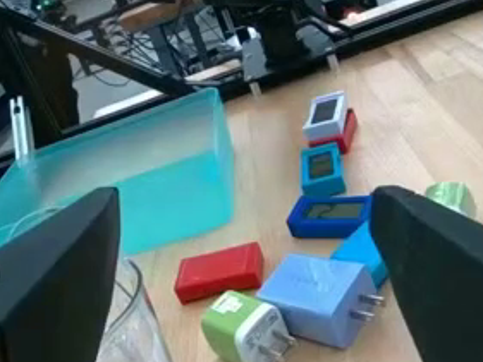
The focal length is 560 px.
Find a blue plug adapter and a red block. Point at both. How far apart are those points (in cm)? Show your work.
Blue plug adapter: pixel (318, 289), depth ≈ 32.1 cm
Red block: pixel (219, 271), depth ≈ 39.2 cm
Difference in the image plane ≈ 5.6 cm
Depth difference = 39.2 − 32.1 = 7.1 cm
Total distance = √(difference in the image plane² + depth difference²) = √(5.6² + 7.1²) = 9.0 cm
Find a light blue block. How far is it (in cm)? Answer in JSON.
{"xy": [356, 249], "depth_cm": 35.3}
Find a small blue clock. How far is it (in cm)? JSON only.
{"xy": [322, 170], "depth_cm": 46.1}
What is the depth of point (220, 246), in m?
0.451
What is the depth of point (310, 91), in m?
0.688
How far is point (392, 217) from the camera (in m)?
0.100
